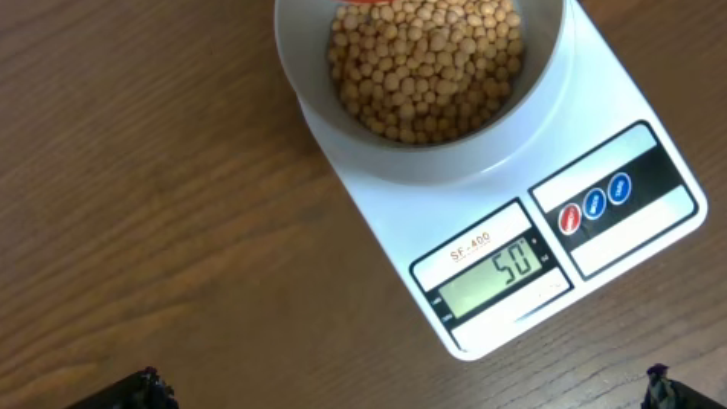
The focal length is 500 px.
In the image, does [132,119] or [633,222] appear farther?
[132,119]

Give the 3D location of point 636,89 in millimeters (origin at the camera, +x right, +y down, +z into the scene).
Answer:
(136, -58, 238)

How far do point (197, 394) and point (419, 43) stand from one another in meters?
0.237

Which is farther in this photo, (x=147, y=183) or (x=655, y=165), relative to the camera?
(x=147, y=183)

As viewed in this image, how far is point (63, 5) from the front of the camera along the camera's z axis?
34.6 centimetres

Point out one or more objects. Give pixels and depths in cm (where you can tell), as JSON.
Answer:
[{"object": "white scale", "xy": [613, 263], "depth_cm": 23.9}, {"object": "pale blue-grey bowl", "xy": [544, 87]}]

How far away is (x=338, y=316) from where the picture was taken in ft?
0.936

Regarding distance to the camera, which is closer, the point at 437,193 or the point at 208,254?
the point at 437,193

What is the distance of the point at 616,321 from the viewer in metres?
0.249

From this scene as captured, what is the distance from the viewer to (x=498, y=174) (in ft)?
0.820

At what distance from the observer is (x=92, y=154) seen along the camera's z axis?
33.2 centimetres

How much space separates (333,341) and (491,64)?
0.563 ft

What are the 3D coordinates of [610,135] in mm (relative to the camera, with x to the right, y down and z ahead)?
(123, -35, 239)

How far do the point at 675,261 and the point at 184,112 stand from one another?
296mm

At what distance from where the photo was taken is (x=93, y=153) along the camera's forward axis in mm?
332

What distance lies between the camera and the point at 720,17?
0.251 m

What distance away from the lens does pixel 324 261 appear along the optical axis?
0.290 metres

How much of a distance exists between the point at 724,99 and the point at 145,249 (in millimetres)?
342
